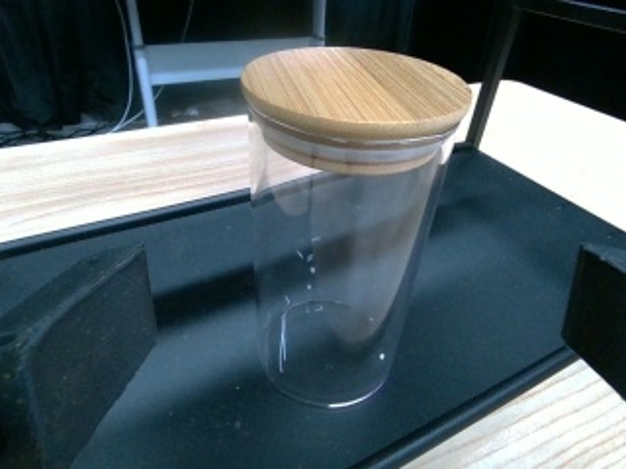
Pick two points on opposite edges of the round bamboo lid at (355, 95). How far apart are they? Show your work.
Physical size ≈ 6.1 cm
Opposite edges: (240, 84), (466, 107)
Apparent size = √((466 − 240)² + (107 − 84)²) = 227 px
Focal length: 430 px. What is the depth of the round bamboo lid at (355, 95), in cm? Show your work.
Depth = focal length × physical size / apparent size = 430 × 6.1 / 227 = 11.6 cm
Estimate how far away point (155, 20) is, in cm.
162.5
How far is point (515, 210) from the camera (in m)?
0.312
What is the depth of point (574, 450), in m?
0.181
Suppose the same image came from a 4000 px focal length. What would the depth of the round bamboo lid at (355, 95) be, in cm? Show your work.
Depth = focal length × physical size / apparent size = 4000 × 6.1 / 227 = 107.5 cm
